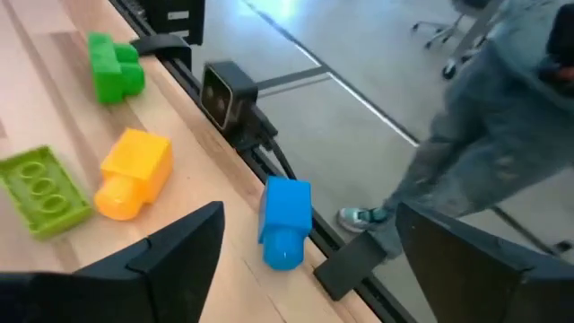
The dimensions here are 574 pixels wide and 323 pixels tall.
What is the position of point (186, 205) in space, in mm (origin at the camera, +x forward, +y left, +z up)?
(211, 75, -30)

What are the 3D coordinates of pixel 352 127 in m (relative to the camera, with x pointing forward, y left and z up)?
(1.671, -0.368, 0.209)

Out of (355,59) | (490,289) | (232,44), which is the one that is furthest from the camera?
(355,59)

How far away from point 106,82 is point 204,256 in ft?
0.733

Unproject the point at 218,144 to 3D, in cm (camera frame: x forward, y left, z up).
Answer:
(25.7, 6.2, 1.8)

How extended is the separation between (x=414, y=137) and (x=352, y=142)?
44.5 centimetres

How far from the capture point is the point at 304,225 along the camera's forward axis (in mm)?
189

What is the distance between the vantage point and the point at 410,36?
111.31 inches

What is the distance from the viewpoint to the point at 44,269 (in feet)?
0.537

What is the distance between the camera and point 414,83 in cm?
220.5

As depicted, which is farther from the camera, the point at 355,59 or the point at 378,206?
the point at 355,59

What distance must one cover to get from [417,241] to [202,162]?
18.6cm

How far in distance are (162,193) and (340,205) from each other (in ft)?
3.737

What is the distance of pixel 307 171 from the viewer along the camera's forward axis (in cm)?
137.3

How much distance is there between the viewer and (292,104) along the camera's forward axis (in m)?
1.681

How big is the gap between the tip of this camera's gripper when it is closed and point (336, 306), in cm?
11.2

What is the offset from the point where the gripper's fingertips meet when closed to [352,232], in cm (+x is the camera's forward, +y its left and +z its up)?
(110.0, -25.7, -26.6)

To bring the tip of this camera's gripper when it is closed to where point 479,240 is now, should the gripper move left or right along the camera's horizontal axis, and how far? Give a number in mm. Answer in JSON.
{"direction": "right", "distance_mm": 38}

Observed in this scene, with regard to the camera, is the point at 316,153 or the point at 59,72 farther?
the point at 316,153

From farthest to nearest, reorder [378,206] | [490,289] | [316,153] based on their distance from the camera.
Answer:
[316,153] → [378,206] → [490,289]

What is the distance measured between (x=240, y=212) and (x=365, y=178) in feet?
4.207

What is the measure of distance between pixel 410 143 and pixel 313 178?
723 millimetres

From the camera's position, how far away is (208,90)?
0.824 feet

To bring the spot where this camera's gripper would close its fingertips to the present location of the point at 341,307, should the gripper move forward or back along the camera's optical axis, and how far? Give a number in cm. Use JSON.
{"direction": "forward", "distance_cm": 8.1}

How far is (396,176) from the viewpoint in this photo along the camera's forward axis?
149.8 cm

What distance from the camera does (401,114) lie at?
1.891 metres

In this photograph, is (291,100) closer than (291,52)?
Yes
